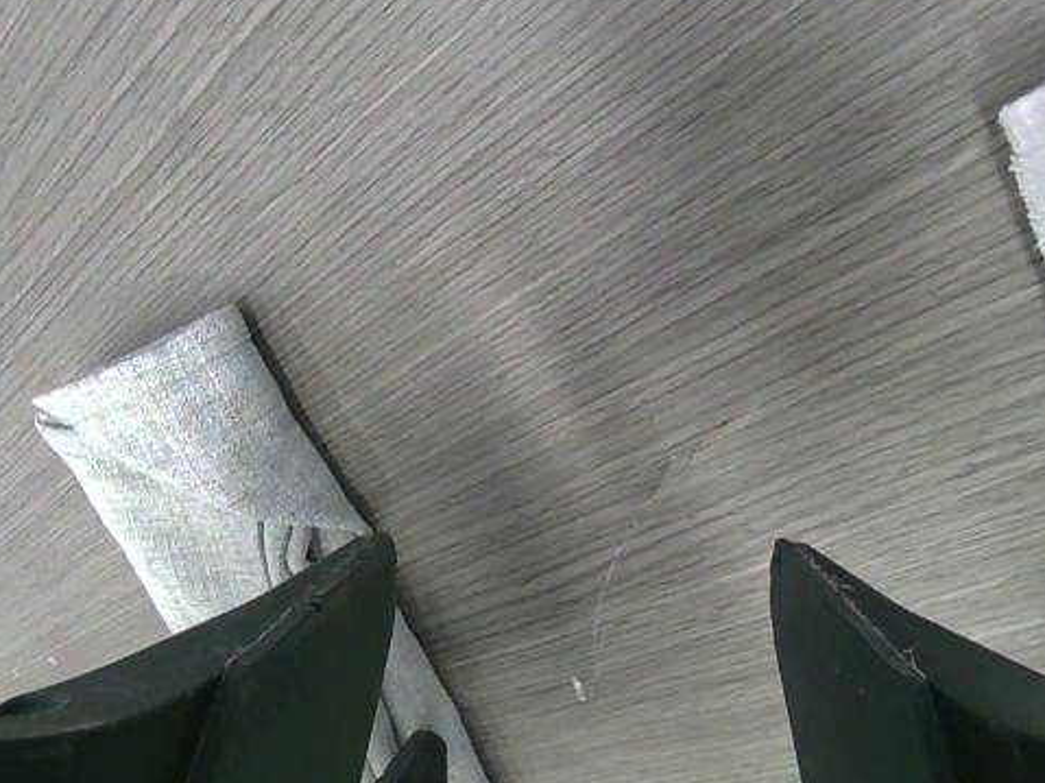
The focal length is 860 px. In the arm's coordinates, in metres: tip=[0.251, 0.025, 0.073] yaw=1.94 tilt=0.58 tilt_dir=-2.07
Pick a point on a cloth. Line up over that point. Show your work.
Cloth: pixel (182, 441)
Spot straight below the gripper: (686, 431)
Error right in the picture ≈ -0.134 m
Error up in the picture ≈ -0.016 m
Picture right, in the arm's axes = (cos(yaw), sin(yaw)) = (cos(1.94), sin(1.94)) = (-0.361, 0.933)
Picture up, in the arm's axes = (-sin(yaw), cos(yaw)) = (-0.933, -0.361)
Move = error right * picture right + error up * picture up = -0.134 * (-0.361, 0.933) + (-0.016) * (-0.933, -0.361) = (0.063, -0.119) m
Goal = tip + move = (0.251, 0.025) + (0.063, -0.119) = (0.314, -0.094) m
Distance to move = sqrt(0.063^2 + (-0.119)^2) = 0.135 m
Lined up before moving (within 0.02 m)? 0.135 >= 0.02, so no
